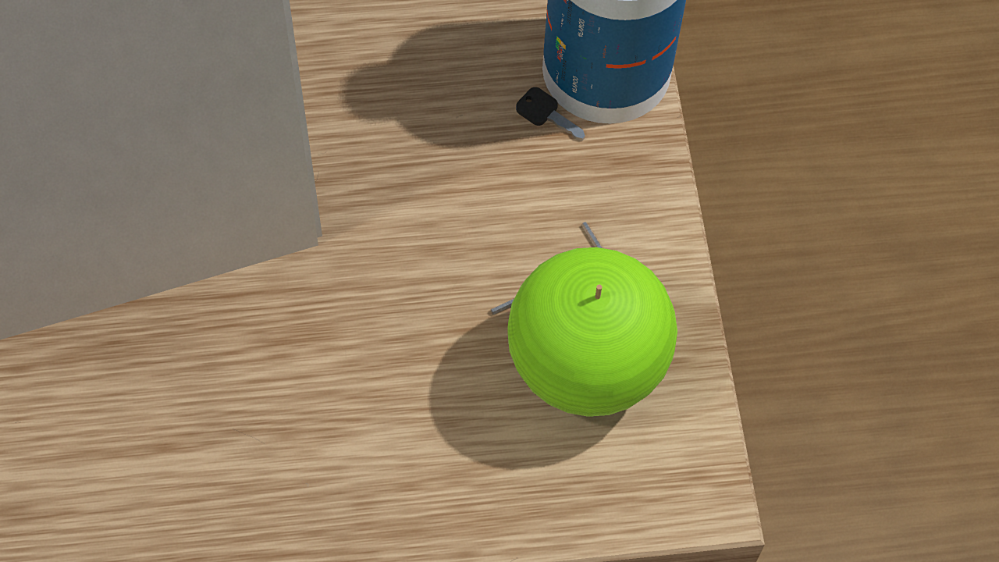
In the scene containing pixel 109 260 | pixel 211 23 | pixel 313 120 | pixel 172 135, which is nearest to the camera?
pixel 211 23

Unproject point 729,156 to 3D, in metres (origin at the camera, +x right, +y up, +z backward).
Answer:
(0.234, 0.126, -1.803)

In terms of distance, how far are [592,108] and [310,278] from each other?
0.572 feet

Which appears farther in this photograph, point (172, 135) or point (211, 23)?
point (172, 135)

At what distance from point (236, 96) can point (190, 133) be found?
29 millimetres

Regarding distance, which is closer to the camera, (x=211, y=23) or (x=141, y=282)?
(x=211, y=23)

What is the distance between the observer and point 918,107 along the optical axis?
1834 millimetres

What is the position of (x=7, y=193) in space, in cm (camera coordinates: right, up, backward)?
(-21.4, 3.8, -77.3)

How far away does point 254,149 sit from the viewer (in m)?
0.811

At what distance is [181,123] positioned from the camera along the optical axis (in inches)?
30.41

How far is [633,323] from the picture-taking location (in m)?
0.815

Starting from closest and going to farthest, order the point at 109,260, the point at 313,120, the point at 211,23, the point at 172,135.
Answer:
the point at 211,23, the point at 172,135, the point at 109,260, the point at 313,120

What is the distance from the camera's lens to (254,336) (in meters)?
0.886

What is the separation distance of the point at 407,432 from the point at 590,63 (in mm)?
209

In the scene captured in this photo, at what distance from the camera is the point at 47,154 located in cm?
75.8

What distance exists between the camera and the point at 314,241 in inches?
35.62

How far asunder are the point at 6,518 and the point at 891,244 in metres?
1.121

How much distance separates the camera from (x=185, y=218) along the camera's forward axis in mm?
842

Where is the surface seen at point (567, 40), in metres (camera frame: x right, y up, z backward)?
(0.034, 0.121, -0.897)

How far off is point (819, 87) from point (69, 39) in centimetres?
125.6

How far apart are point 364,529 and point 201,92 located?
225mm

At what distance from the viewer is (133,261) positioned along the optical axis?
0.860 m

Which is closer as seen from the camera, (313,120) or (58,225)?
(58,225)
